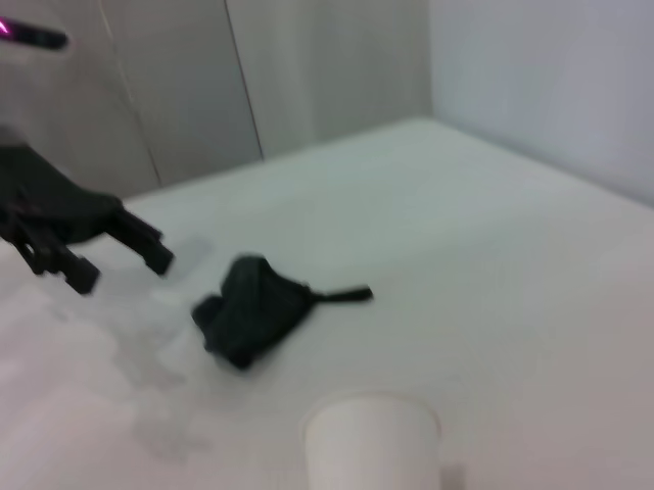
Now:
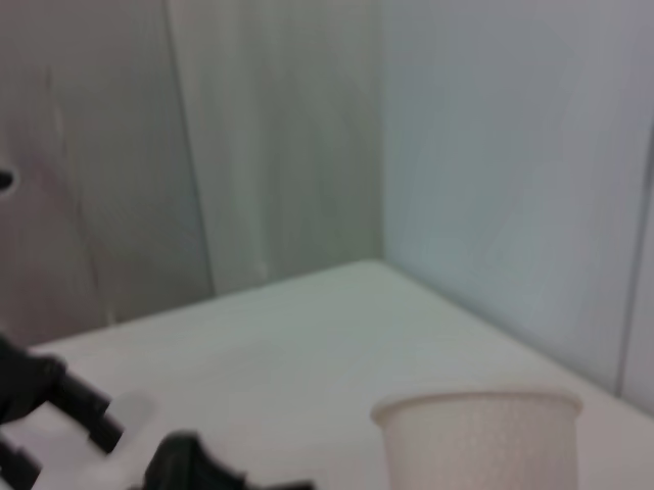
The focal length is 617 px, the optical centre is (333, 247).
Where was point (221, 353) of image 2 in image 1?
[277, 195]
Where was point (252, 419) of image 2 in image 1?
[310, 244]
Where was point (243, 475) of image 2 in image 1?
[307, 283]
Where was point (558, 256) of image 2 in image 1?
[609, 76]
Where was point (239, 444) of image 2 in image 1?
[299, 263]
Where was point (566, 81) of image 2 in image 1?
out of view
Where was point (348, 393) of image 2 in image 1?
[398, 221]
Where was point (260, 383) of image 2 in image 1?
[315, 216]
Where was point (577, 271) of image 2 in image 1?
[628, 88]
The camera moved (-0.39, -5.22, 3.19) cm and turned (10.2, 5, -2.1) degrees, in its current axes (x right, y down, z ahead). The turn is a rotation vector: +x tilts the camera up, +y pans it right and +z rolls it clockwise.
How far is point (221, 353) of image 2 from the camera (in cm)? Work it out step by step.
Match in image 1: (277, 195)
Lens distortion: small
With the camera's turn undone = (277, 195) rotated by (-10.2, -5, 2.1) degrees = (222, 302)
Parallax in y = 302 - 353 = -51 px
Pixels from centre = 302 - 247 = 55 px
Depth = (focal length * move down - pixels from centre * move ahead) / parallax = (617 * (-5.22) - 55 * 3.19) / (-51) = (-3220.74 - 175.45) / (-51) = -3396.19 / (-51) = 66.6 cm
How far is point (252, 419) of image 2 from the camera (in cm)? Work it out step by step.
Match in image 1: (310, 244)
Lens distortion: small
With the camera's turn undone = (310, 244) rotated by (-10.2, -5, 2.1) degrees = (253, 353)
Parallax in y = 353 - 419 = -66 px
Pixels from centre = 353 - 247 = 106 px
Depth = (focal length * move down - pixels from centre * move ahead) / parallax = (617 * (-5.22) - 106 * 3.19) / (-66) = (-3220.74 - 338.14) / (-66) = -3558.88 / (-66) = 53.9 cm
